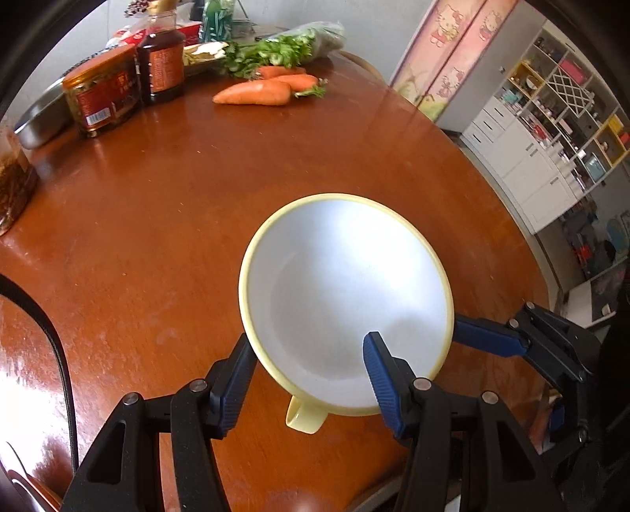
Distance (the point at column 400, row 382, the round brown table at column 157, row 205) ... 18.9 cm
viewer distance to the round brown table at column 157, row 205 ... 15.0 cm
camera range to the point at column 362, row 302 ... 14.3 cm
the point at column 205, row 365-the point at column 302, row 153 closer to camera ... the point at column 205, row 365
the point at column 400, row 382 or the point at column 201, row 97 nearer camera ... the point at column 400, row 382
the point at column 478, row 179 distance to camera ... 30.4 cm
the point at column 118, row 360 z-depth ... 10.4 cm
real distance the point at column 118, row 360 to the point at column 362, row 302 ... 15.6 cm
